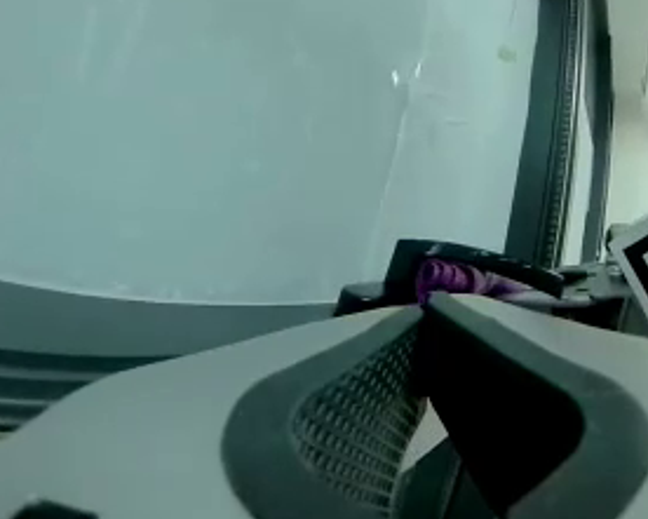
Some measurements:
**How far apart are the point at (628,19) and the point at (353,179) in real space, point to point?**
Roughly 100.3 inches

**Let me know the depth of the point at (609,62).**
Roughly 71.1 inches

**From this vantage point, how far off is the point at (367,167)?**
Roughly 10.7 inches

